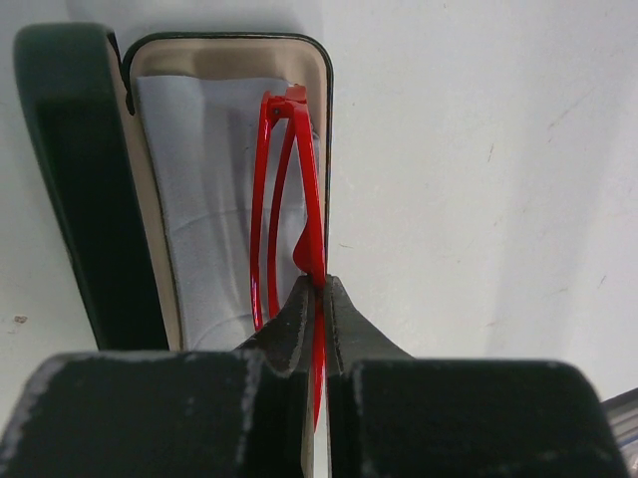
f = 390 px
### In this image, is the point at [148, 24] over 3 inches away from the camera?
Yep

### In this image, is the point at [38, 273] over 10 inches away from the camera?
Nope

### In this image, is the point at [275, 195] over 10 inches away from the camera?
Nope

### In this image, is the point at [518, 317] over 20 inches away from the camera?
Nope

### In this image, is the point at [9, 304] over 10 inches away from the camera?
Nope

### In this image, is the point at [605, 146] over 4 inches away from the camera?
Yep

